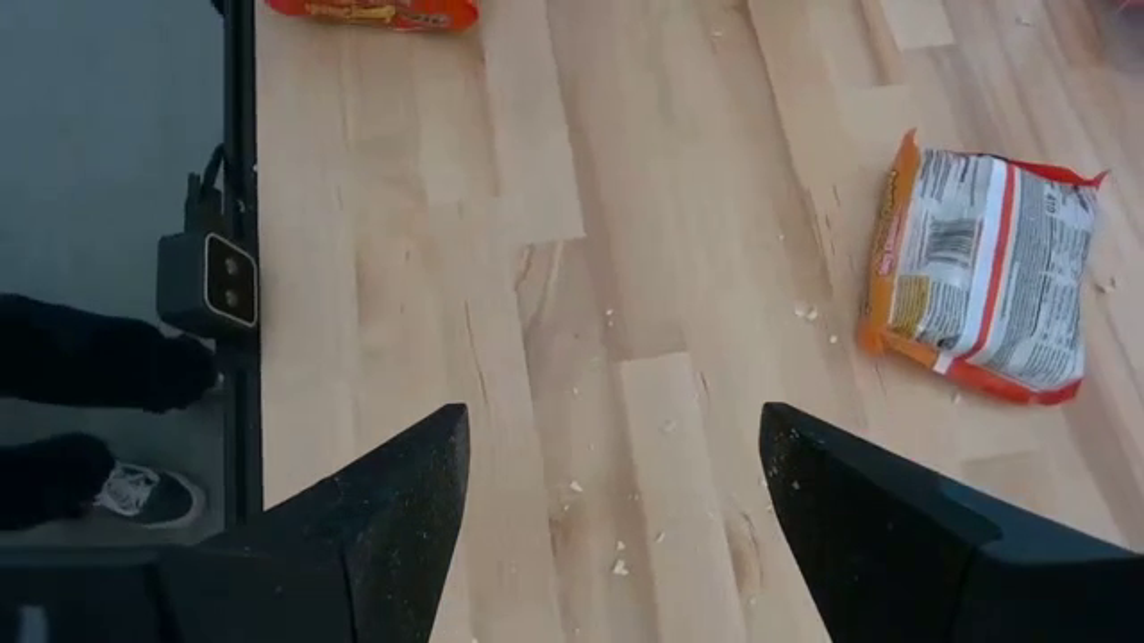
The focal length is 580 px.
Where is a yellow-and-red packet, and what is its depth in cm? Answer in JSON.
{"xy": [987, 217], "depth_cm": 31.9}
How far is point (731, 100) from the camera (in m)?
0.382
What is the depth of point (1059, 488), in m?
0.318
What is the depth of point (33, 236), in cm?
112.0
